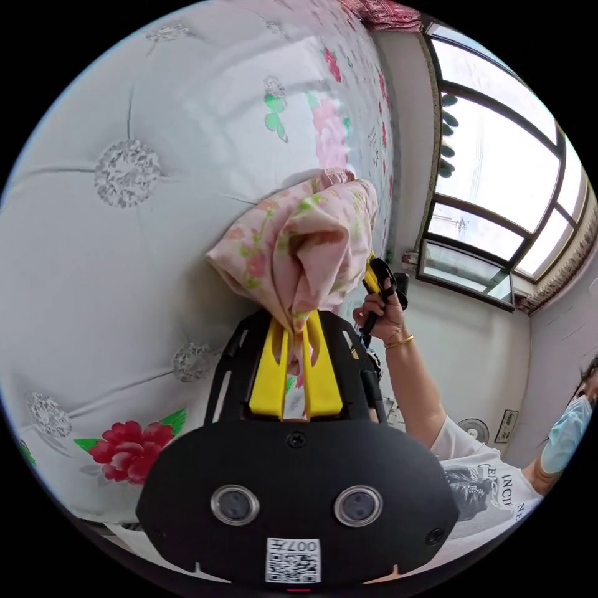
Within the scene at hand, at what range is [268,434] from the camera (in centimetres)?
4.6

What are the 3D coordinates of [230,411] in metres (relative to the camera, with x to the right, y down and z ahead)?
(-0.028, 0.041, 0.057)

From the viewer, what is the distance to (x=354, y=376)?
73 mm

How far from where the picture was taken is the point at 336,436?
4.6cm

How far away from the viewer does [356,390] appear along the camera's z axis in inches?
2.65

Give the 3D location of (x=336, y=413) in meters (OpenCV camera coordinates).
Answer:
(0.014, 0.043, 0.061)

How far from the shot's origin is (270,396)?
65 millimetres

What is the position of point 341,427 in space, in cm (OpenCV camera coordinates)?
(1.3, 4.1, 4.9)

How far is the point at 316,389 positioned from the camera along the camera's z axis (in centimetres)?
6.8

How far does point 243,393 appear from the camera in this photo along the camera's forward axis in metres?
0.064

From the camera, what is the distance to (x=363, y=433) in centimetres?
4.6

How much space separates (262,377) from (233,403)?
0.017 metres

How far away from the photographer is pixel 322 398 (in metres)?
0.065

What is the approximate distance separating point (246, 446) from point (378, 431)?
0.142 feet
